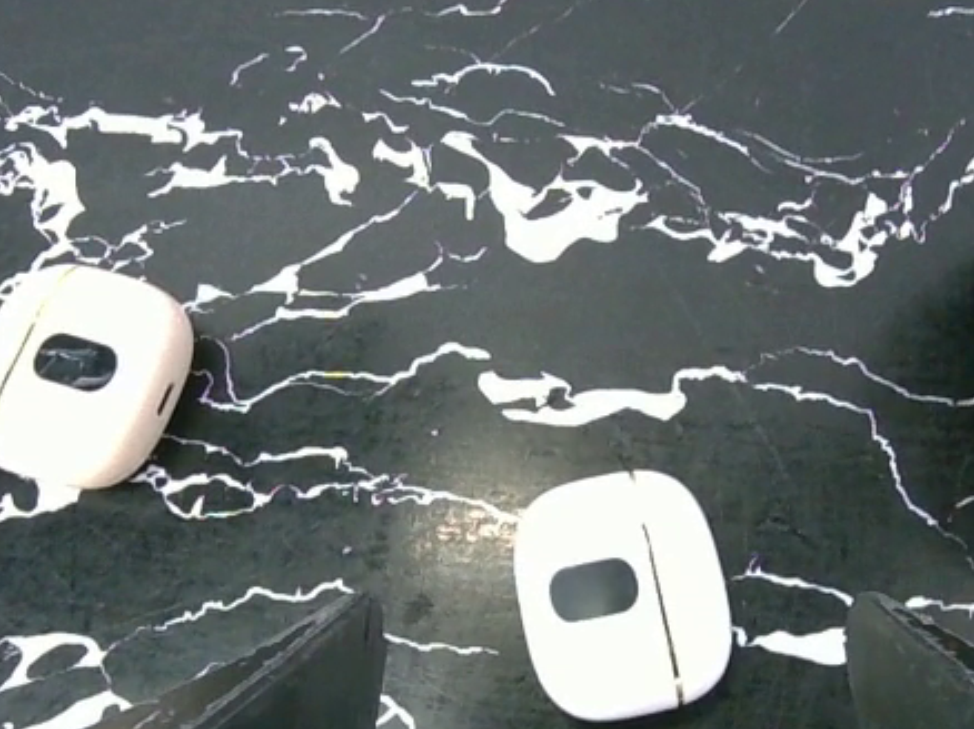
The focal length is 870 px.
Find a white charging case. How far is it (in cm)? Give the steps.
Location: (78, 370)
Edges: (31, 476), (119, 277)
Apparent size = sqrt((119 - 31)^2 + (476 - 277)^2) = 218 px
Actual size ≈ 5.1 cm
Distance = focal length * actual size / apparent size = 870 * 5.1 / 218 = 20.4 cm
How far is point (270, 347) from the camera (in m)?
0.226
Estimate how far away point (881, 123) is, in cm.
24.4
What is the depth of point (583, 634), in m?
0.183
